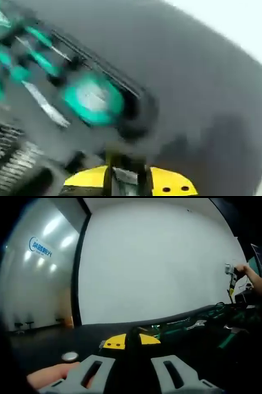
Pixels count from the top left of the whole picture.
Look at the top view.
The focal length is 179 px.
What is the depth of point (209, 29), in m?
0.338
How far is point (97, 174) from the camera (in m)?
0.092
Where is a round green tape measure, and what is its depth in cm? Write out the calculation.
Pixel: (91, 99)
Edges: (78, 115), (111, 82)
Size in pixels = √((111 − 78)² + (115 − 82)²) = 47 px
True size ≈ 5.6 cm
Distance from the camera = focal length × true size ÷ size in pixels = 179 × 5.6 ÷ 47 = 21.3 cm
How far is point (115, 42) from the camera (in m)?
0.287
